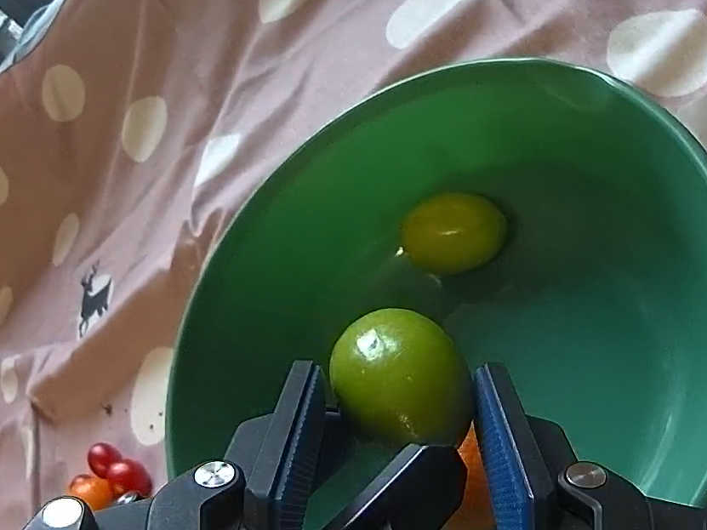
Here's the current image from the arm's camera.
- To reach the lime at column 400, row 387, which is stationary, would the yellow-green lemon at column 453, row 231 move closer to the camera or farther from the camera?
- Closer.
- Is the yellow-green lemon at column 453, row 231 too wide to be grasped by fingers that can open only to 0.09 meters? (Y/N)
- N.
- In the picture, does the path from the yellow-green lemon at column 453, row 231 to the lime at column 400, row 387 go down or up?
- Down.
